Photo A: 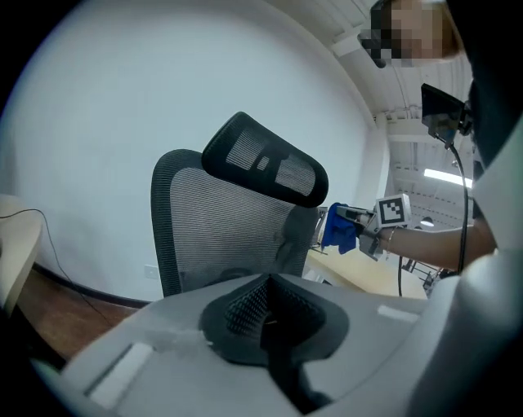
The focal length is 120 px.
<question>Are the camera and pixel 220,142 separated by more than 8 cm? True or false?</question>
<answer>True</answer>
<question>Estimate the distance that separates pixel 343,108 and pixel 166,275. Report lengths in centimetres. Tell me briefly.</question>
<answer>Approximately 171.6 cm.</answer>
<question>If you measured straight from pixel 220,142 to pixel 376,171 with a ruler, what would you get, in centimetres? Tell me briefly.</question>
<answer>I get 216.1 cm.</answer>
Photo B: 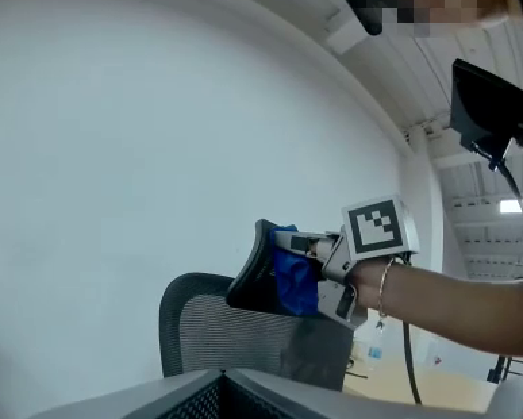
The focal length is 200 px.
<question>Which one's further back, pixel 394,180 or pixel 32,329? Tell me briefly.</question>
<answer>Probably pixel 394,180.</answer>
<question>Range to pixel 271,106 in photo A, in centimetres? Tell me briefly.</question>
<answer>Around 64.1 cm.</answer>
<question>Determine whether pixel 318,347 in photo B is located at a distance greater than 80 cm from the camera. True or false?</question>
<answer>False</answer>
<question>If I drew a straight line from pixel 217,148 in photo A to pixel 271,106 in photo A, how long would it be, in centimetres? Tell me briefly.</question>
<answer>Approximately 71.8 cm.</answer>
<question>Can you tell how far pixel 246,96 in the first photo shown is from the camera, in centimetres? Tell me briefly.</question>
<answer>Looks like 55.8 cm.</answer>
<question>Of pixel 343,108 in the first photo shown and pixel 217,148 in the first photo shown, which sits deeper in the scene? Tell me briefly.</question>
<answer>Pixel 343,108 in the first photo shown is deeper.</answer>
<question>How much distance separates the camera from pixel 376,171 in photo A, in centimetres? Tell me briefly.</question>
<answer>139.5 cm, roughly.</answer>
